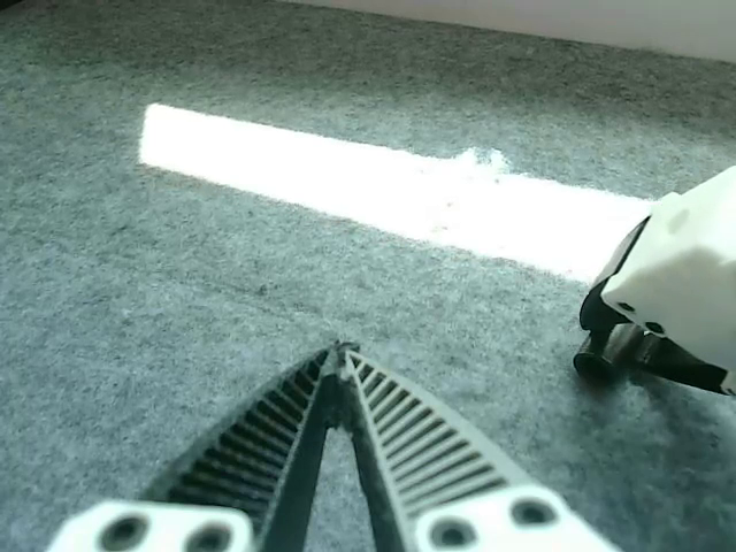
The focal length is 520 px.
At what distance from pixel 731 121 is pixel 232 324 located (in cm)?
32.8

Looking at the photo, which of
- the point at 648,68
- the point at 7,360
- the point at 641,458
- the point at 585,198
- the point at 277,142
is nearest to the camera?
the point at 641,458

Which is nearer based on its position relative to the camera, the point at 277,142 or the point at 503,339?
the point at 503,339

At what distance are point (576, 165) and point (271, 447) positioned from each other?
0.266 meters

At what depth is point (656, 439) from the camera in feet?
0.640

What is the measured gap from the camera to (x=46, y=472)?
0.192 metres

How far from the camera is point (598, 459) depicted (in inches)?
7.52

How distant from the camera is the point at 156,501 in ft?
0.254

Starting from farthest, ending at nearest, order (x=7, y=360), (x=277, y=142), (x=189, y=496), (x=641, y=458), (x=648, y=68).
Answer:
(x=648, y=68), (x=277, y=142), (x=7, y=360), (x=641, y=458), (x=189, y=496)

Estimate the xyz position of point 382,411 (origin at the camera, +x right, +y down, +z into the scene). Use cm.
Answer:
(0.3, 2.8, 10.5)

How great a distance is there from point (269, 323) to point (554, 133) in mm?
211

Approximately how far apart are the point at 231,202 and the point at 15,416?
0.140 metres

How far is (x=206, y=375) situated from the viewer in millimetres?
216

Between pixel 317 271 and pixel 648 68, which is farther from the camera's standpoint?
pixel 648 68

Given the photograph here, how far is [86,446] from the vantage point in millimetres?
198

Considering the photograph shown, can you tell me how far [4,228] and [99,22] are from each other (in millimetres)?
243

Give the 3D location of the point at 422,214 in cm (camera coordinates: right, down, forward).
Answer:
(2.9, -3.3, 27.5)

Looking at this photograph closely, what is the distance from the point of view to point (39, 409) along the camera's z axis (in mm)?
208

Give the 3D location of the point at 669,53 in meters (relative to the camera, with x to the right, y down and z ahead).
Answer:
(0.222, -0.163, 0.381)

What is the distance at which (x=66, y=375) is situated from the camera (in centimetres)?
21.8

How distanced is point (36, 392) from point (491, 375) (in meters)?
0.187

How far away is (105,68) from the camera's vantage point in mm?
381
